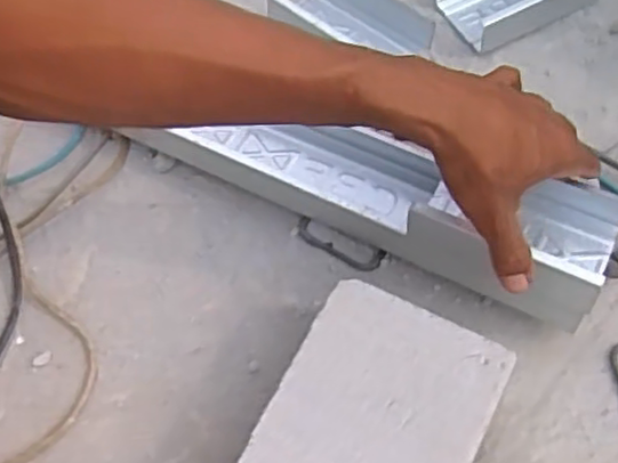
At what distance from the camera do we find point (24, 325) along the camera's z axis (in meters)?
0.57

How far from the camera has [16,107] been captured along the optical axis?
0.35 m

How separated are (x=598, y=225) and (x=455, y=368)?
152mm

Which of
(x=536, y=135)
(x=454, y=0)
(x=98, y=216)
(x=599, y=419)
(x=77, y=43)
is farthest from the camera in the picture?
(x=454, y=0)

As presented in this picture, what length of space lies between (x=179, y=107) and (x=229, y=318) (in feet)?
0.77

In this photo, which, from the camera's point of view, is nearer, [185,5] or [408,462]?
[185,5]

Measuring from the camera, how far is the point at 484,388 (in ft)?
1.44

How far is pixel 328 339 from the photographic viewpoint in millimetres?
460

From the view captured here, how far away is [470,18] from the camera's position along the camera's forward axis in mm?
688

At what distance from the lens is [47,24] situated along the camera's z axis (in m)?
0.32

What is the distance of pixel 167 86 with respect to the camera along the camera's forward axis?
344 mm

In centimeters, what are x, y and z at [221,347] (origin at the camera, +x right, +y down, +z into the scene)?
(-6.3, 8.3, 54.8)

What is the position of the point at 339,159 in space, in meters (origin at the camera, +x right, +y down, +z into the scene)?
(0.025, -0.058, 0.601)

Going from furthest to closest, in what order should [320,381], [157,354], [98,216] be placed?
[98,216]
[157,354]
[320,381]

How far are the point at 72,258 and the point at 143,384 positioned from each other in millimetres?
125

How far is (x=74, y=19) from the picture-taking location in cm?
32.1

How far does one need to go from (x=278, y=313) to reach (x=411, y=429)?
0.509ft

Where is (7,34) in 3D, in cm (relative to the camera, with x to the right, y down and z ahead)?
(-12.6, -8.2, 31.5)

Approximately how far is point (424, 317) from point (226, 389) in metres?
0.16

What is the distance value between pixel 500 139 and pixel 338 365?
0.541ft

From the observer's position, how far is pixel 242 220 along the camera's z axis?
596mm

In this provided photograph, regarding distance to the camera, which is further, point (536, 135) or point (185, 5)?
point (536, 135)

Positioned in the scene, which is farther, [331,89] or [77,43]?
[331,89]
